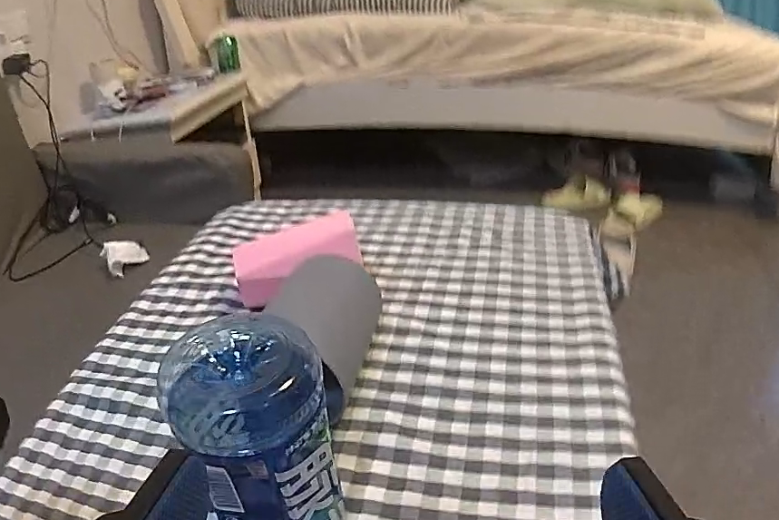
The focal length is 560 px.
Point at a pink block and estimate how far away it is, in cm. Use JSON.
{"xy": [268, 259], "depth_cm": 41.2}
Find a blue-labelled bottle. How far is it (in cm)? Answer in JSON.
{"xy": [238, 386], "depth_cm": 21.4}
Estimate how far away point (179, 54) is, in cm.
161.4
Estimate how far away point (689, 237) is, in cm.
154.2
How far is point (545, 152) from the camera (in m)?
2.005
